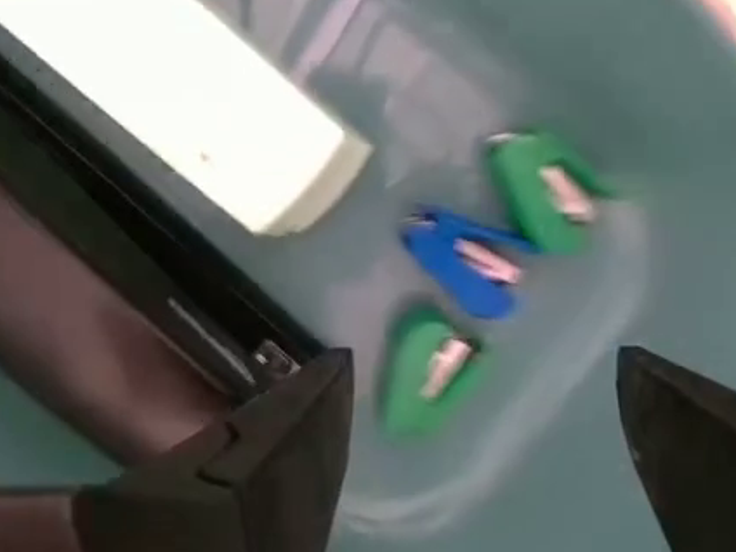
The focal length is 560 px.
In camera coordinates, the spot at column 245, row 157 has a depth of 112 mm.
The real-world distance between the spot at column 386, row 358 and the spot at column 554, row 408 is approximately 64 mm.
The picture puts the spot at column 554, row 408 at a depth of 193 mm.
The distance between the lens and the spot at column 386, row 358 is 183 mm.
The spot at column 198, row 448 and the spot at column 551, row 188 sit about 122 mm from each other.
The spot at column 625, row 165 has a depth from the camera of 172 mm.
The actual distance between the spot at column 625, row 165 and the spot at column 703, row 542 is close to 127 mm.
